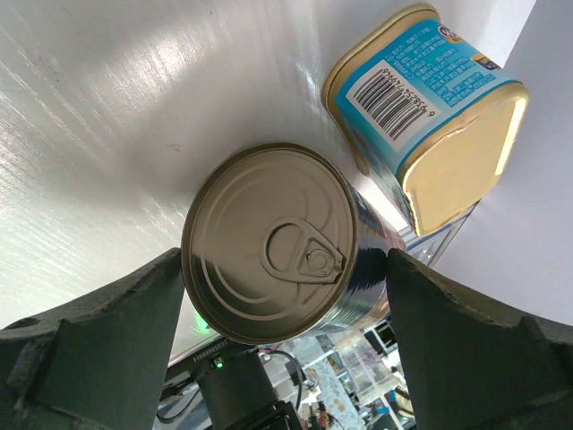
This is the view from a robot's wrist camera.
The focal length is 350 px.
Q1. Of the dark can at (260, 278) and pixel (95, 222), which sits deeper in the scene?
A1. Pixel (95, 222).

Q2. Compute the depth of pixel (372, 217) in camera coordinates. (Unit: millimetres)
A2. 128 millimeters.

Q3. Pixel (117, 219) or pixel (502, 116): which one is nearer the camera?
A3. Pixel (502, 116).

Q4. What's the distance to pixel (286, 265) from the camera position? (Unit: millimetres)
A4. 107 millimeters.

